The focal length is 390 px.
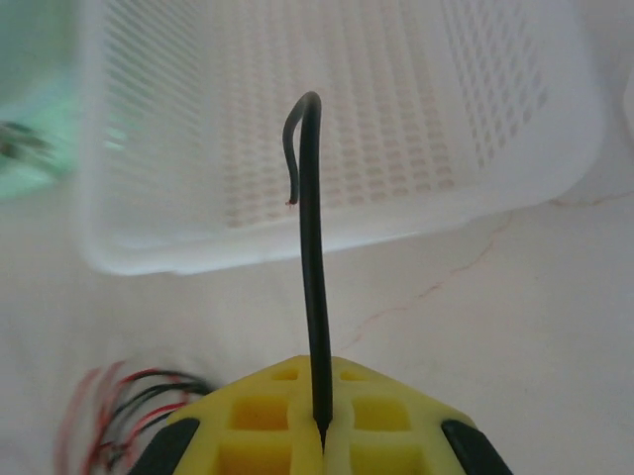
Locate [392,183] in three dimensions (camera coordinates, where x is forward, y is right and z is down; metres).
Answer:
(0.277, 0.055, -0.038)

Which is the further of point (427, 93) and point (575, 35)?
point (427, 93)

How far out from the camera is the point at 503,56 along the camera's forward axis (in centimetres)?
21.3

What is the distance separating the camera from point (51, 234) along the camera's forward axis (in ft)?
1.143

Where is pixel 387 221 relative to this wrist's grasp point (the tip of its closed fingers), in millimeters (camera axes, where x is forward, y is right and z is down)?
(79, 31, -41)

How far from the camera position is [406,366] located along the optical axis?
10.05 inches

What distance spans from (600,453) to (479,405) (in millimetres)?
67

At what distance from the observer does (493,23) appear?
0.720 feet

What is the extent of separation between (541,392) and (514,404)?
0.017 m

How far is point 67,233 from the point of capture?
0.344 m

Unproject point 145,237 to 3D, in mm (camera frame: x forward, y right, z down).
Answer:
(225, -98, 0)

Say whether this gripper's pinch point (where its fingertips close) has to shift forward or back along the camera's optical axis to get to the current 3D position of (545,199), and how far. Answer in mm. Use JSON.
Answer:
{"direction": "forward", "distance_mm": 68}

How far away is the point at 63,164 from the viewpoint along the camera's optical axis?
0.329 meters

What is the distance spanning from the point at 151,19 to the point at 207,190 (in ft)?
0.441

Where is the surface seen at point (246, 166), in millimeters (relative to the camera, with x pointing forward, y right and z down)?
(308, -54, -56)

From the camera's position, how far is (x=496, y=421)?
0.775ft

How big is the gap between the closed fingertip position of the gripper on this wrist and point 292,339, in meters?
0.188

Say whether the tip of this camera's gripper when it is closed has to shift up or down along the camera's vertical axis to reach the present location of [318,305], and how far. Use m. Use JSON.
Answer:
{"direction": "up", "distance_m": 0.022}

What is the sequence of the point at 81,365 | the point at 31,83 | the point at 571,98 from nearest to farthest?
the point at 571,98 < the point at 31,83 < the point at 81,365

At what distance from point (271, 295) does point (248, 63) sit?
197mm

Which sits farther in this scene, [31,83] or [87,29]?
[31,83]

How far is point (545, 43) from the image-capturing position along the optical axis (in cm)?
17.7

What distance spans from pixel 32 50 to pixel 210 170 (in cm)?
14.7

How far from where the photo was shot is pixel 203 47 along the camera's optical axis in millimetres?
342

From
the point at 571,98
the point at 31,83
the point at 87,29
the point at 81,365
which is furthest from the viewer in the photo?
the point at 81,365

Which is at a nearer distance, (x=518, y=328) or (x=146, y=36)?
(x=518, y=328)

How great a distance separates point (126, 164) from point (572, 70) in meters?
0.243
